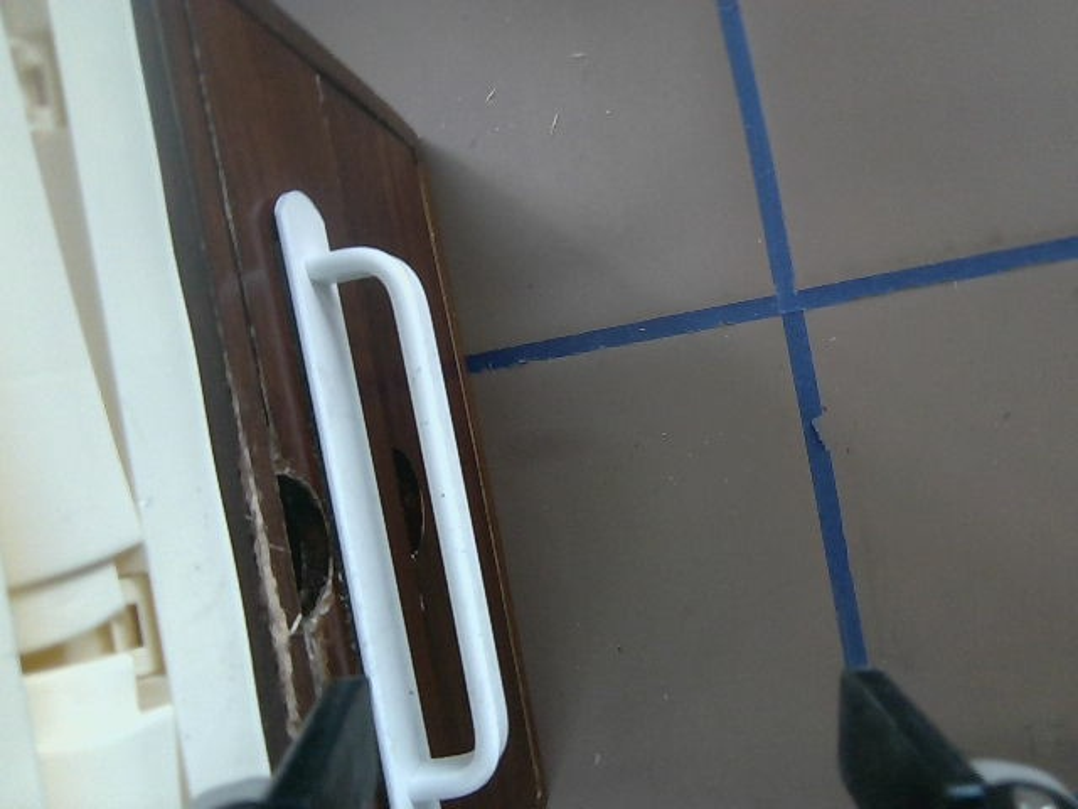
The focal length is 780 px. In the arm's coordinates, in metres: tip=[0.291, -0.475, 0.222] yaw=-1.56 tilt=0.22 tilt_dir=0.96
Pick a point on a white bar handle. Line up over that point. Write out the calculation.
White bar handle: pixel (421, 779)
Spot straight below the gripper: (655, 536)
Gap right in the image ≈ -0.063 m
Gap up in the image ≈ -0.050 m
Image right, in the arm's axes = (cos(yaw), sin(yaw)) = (cos(-1.56), sin(-1.56)) = (0.011, -1.000)
Image up, in the arm's axes = (-sin(yaw), cos(yaw)) = (1.000, 0.011)
Move = gap right × image right + gap up × image up = -0.063 × (0.011, -1.000) + (-0.050) × (1.000, 0.011) = (-0.051, 0.062) m
New position = tip + move = (0.291, -0.475) + (-0.051, 0.062) = (0.240, -0.413) m
Length of the move = √((-0.051)² + 0.062²) = 0.080 m
Lined up already (within 0.02 m)? 0.080 ≥ 0.02, so no
